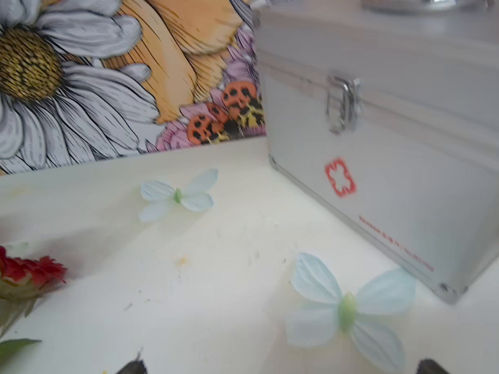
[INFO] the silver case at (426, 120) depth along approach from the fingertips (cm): 10.4
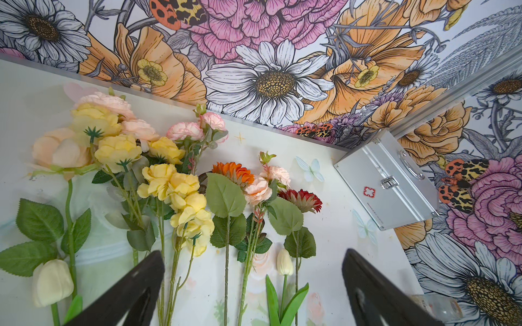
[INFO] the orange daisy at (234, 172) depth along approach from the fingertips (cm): 23.4
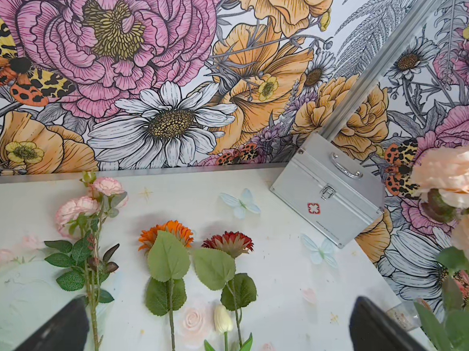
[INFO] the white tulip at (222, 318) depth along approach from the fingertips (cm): 23.6
